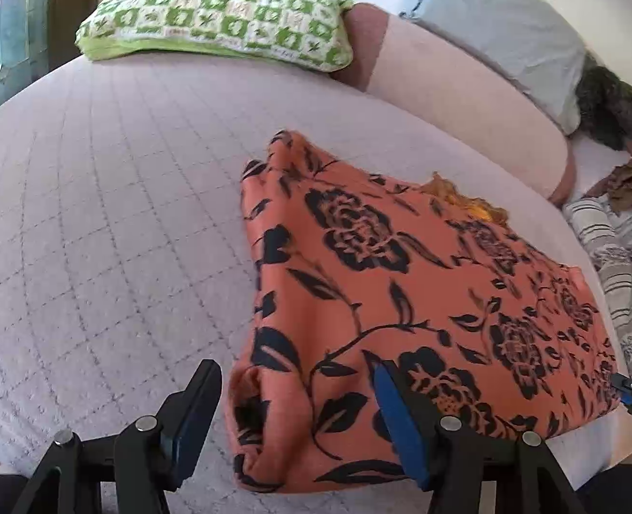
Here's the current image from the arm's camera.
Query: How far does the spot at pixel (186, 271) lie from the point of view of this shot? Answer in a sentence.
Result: I'd estimate 175 millimetres.
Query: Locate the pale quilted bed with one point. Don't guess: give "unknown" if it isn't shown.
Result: (80, 227)
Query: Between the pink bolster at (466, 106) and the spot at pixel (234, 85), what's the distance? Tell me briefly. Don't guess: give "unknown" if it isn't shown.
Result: 547 millimetres or so.
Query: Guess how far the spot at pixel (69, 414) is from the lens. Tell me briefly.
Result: Depth: 97 millimetres.
